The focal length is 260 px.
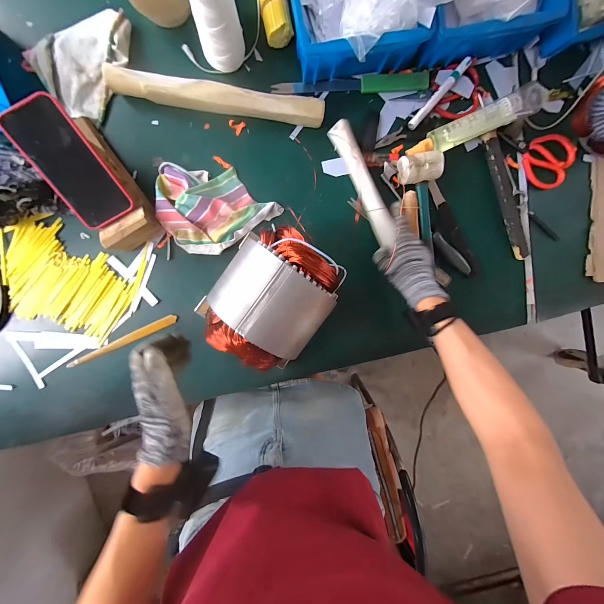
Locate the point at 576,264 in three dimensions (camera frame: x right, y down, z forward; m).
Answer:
(0.564, -0.076, 0.538)

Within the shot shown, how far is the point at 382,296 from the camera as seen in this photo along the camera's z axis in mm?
516

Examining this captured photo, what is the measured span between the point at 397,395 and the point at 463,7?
1.37 m

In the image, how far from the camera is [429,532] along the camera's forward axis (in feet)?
4.81

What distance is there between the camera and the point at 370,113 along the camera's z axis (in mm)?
464

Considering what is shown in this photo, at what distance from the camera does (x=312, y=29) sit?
1.305 ft

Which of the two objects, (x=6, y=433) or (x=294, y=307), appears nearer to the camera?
(x=294, y=307)

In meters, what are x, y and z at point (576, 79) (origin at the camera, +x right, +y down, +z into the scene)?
(0.497, -0.404, 0.475)

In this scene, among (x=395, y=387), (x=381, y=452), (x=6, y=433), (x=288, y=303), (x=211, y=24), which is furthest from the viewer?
(x=395, y=387)

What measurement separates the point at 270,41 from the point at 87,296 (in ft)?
1.72

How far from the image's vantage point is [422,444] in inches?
59.25

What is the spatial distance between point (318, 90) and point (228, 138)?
182 millimetres

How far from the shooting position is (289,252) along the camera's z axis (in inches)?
12.91

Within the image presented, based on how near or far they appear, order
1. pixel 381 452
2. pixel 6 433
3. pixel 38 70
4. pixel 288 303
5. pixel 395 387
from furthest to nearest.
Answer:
pixel 395 387 > pixel 381 452 > pixel 6 433 > pixel 38 70 > pixel 288 303

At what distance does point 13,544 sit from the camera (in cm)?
96.6

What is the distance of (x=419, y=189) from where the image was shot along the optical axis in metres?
0.47

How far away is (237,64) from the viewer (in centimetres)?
43.3

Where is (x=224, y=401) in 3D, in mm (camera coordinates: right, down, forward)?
(-175, 227, 596)

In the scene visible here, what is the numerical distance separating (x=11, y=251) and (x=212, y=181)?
0.36 m

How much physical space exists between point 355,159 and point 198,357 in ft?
1.53

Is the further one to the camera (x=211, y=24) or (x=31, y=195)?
(x=31, y=195)

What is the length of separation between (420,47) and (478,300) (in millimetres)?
450

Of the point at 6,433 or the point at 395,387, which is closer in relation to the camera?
the point at 6,433
